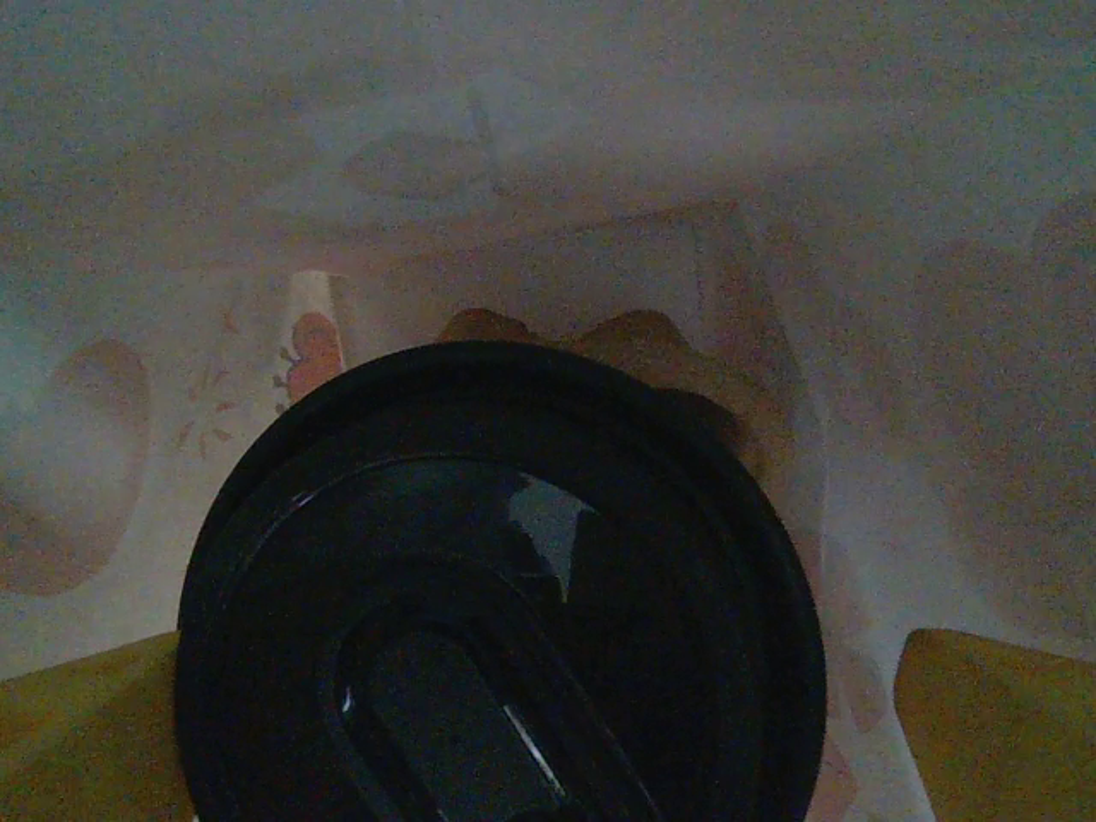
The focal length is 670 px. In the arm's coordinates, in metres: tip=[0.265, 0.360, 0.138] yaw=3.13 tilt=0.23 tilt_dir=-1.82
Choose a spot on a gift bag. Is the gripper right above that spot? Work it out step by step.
Gift bag: at (514, 172)
Where the gripper would land: (560, 666)
Offset right in the image ≈ -0.006 m
Offset up in the image ≈ 0.080 m
Image right, in the arm's axes = (cos(yaw), sin(yaw)) = (cos(3.13), sin(3.13)) = (-1.000, 0.012)
Image up, in the arm's axes = (-sin(yaw), cos(yaw)) = (-0.012, -1.000)
Move = offset right · image right + offset up · image up = -0.006 · (-1.000, 0.012) + 0.080 · (-0.012, -1.000) = (0.005, -0.080) m
Goal = tip + move = (0.265, 0.360) + (0.005, -0.080) = (0.270, 0.280) m
Distance to move = √(0.005² + (-0.080)²) = 0.080 m
Lined up (within 0.02 m)? 0.080 ≥ 0.02, so no
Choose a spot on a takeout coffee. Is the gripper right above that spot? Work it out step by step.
Takeout coffee: at (497, 600)
Where the gripper would land: (560, 666)
Offset right in the image ≈ -0.009 m
Offset up in the image ≈ 0.012 m
Image right, in the arm's axes = (cos(yaw), sin(yaw)) = (cos(3.13), sin(3.13)) = (-1.000, 0.012)
Image up, in the arm's axes = (-sin(yaw), cos(yaw)) = (-0.012, -1.000)
Move = offset right · image right + offset up · image up = -0.009 · (-1.000, 0.012) + 0.012 · (-0.012, -1.000) = (0.009, -0.012) m
Goal = tip + move = (0.265, 0.360) + (0.009, -0.012) = (0.274, 0.348) m
Distance to move = √(0.009² + (-0.012)²) = 0.015 m
Lined up (within 0.02 m)? 0.015 < 0.02, so yes
